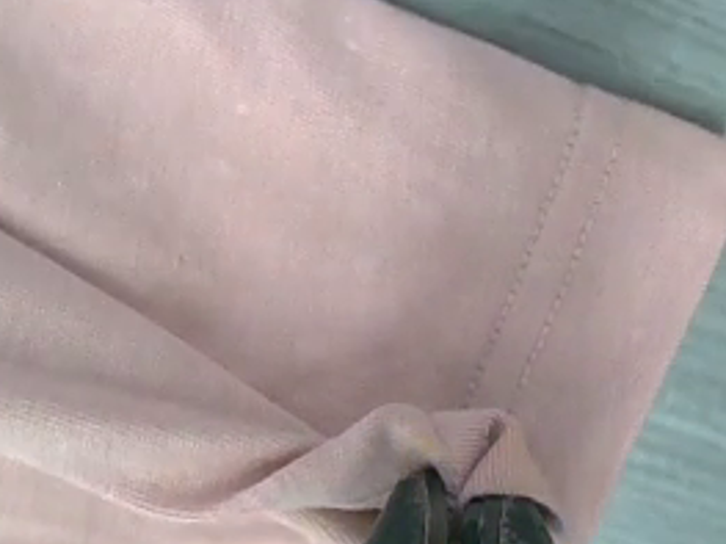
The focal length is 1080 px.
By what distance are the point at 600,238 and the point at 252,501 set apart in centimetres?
7.1

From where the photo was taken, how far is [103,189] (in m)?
0.18

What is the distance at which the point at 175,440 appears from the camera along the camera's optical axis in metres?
0.18

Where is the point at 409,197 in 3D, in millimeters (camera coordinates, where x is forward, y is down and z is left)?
(172, -11, -8)

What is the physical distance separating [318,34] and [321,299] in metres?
0.04

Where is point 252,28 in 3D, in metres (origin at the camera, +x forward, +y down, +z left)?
(0.168, -0.036, 0.016)

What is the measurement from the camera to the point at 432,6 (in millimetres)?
167

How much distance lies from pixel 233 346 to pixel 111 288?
0.84 inches

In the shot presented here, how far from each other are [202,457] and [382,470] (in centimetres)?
3.1

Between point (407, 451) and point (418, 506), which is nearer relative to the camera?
point (418, 506)

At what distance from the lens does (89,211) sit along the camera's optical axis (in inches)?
6.99

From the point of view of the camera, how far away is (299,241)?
0.18 metres

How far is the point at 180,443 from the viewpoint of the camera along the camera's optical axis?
0.18m

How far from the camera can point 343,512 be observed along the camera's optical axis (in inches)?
7.08

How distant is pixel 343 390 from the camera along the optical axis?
181 millimetres

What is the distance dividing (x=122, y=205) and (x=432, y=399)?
58 mm

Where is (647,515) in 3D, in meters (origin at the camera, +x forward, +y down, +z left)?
(0.186, 0.043, -0.051)

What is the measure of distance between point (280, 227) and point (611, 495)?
0.07 metres

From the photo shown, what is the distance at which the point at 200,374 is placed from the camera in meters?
0.18
